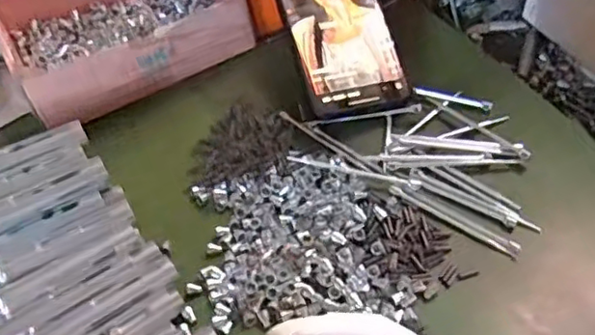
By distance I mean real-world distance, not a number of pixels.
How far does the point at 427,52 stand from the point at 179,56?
7.73 inches

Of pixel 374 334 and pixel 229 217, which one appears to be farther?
pixel 229 217

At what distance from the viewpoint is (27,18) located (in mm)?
529

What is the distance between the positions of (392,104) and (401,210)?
0.281 feet

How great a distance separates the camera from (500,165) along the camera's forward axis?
0.408 meters

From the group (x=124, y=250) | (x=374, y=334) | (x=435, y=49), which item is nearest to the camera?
(x=374, y=334)

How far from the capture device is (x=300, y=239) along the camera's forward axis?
0.384 metres

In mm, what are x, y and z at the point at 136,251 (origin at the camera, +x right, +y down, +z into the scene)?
(-97, 51, 377)

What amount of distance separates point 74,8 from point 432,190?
0.347 metres

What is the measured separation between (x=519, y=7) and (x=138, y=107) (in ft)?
1.013

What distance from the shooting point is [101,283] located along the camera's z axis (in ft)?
1.175

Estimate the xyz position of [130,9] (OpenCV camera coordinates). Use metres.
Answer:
(-0.144, -0.137, 0.551)

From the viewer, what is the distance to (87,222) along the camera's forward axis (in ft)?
1.258

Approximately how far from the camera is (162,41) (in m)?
0.457

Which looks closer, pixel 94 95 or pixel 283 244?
pixel 283 244

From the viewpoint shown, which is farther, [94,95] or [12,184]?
[94,95]

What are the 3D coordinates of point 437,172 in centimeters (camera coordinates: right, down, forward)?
(9.4, 0.3, 41.3)

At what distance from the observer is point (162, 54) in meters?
0.462

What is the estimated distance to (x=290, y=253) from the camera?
37.8cm

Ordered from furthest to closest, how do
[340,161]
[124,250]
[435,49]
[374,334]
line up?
[435,49]
[340,161]
[124,250]
[374,334]

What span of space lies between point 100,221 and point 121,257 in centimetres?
2.9

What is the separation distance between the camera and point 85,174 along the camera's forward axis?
1.299 ft

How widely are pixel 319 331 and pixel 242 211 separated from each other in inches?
6.43
